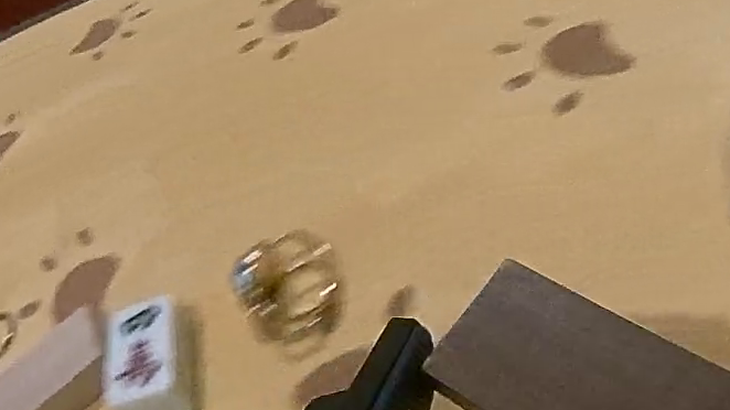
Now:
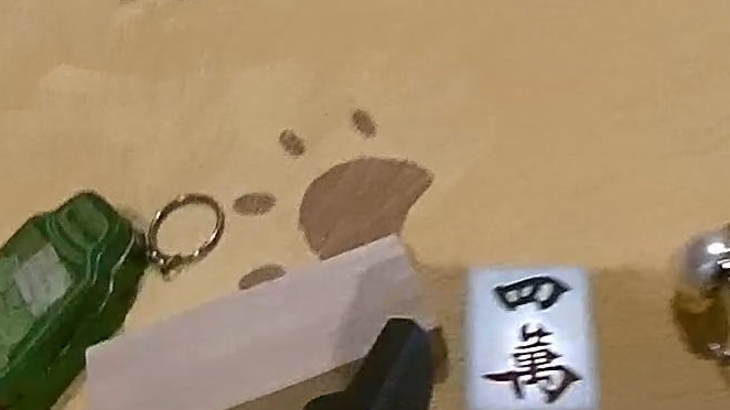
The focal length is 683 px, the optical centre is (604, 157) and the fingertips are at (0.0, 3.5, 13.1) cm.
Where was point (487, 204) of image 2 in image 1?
[149, 269]
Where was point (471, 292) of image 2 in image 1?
[110, 330]
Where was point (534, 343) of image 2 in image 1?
[139, 350]
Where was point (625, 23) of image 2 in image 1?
[259, 100]
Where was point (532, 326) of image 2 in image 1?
[138, 341]
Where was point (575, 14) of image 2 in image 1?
[219, 109]
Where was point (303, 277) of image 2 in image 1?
[39, 344]
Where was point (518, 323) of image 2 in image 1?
[131, 341]
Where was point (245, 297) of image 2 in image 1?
[12, 365]
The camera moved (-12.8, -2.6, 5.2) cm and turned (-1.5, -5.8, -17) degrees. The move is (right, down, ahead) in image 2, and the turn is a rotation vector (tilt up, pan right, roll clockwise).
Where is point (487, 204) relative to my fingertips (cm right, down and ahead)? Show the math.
Match in image 1: (149, 269)
Lens distortion: too large to triangulate
Depth by eye ≈ 18.9 cm
Right of the camera = (x − centre x) × depth ÷ focal length = (487 − 604) × 18.9 ÷ 683 = -3.2 cm
Down from the camera = (y − centre y) × depth ÷ focal length = (204 − 157) × 18.9 ÷ 683 = 1.3 cm
Offset = (right, down, depth) − fingertips = (-3.2, 1.3, 18.9) − (0.0, 3.5, 13.1) = (-3.2, -2.2, 5.8) cm
Between the fingers? no
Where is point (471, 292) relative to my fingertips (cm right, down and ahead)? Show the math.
Match in image 1: (110, 330)
Lens distortion: too large to triangulate
Depth by eye ≈ 14.7 cm
Right of the camera = (x − centre x) × depth ÷ focal length = (471 − 604) × 14.7 ÷ 683 = -2.9 cm
Down from the camera = (y − centre y) × depth ÷ focal length = (292 − 157) × 14.7 ÷ 683 = 2.9 cm
Offset = (right, down, depth) − fingertips = (-2.9, 2.9, 14.7) − (0.0, 3.5, 13.1) = (-2.9, -0.6, 1.6) cm
Between the fingers? no
